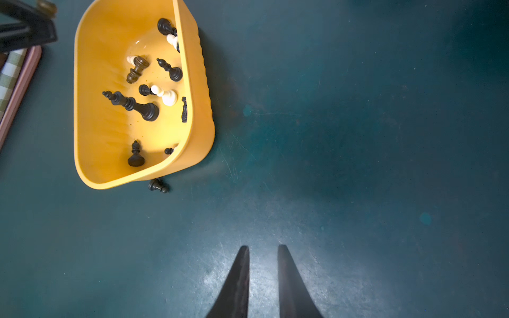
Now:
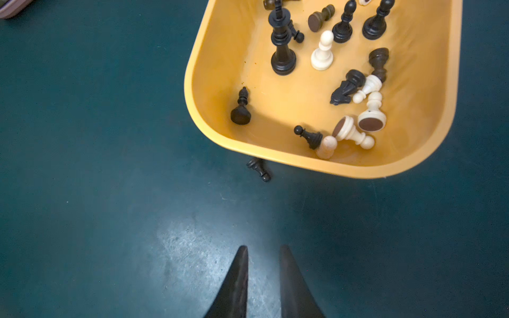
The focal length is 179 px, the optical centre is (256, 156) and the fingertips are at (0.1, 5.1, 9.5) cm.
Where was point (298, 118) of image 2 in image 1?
[171, 142]
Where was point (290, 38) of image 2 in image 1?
[133, 101]
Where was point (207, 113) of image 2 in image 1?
[101, 175]
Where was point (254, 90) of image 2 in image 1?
[143, 139]
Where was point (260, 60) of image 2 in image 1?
[139, 117]
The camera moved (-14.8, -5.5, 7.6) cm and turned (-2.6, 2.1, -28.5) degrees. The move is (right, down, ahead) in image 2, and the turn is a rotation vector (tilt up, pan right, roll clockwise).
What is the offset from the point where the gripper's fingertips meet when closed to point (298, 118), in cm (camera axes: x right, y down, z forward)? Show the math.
In image 1: (171, 142)
Lens distortion: small
Corrected for the turn = (171, 142) rotated by (2.6, -2.1, 28.5) degrees = (182, 92)
Shift in x = 182 − 298 = -116 px
Pixels from centre = 182 − 256 = -74 px
Depth = (focal length × move right − pixels from centre × move ahead) ÷ shift = (179 × (-14.8) − (-74) × 7.6) ÷ (-116) = (-2649.2 − (-562.4)) ÷ (-116) = -2086.8 ÷ (-116) = 18.0 cm
Right of the camera ≈ 4.2 cm
Down from the camera ≈ -3.6 cm
Offset = (right, down, depth) − fingertips = (4.2, -3.6, 18.0) − (0.1, 5.1, 9.5) = (4.1, -8.7, 8.5) cm
Between the fingers? no
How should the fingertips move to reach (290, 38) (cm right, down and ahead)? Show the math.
In image 1: (133, 101)
Lens distortion: small
Corrected for the turn = (133, 101) rotated by (2.6, -2.1, 28.5) degrees = (166, 34)
Shift in x = 166 − 290 = -124 px
Pixels from centre = 166 − 256 = -90 px
Depth = (focal length × move right − pixels from centre × move ahead) ÷ shift = (179 × (-14.8) − (-90) × 7.6) ÷ (-124) = (-2649.2 − (-684)) ÷ (-124) = -1965.2 ÷ (-124) = 15.8 cm
Right of the camera ≈ 3.0 cm
Down from the camera ≈ -9.8 cm
Offset = (right, down, depth) − fingertips = (3.0, -9.8, 15.8) − (0.1, 5.1, 9.5) = (2.9, -14.9, 6.3) cm
Between the fingers? no
